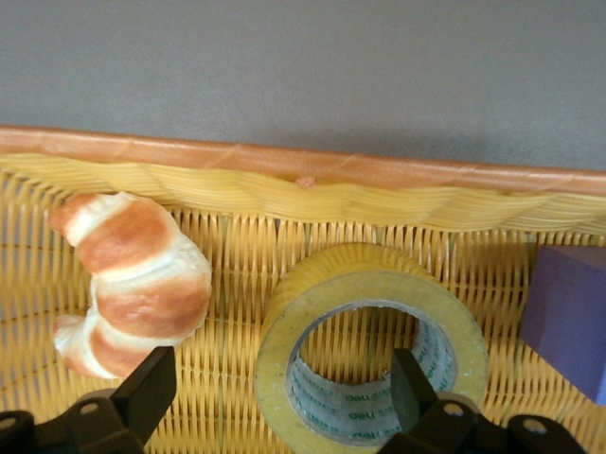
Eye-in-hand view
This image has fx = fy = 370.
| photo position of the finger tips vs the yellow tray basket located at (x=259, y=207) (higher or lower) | Lower. |
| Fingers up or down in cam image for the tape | Down. |
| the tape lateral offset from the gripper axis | Right by 0.02 meters. |
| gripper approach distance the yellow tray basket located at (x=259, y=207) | 0.03 meters. |
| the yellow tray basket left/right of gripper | Left. |
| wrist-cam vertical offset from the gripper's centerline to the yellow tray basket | Up by 0.07 meters. |
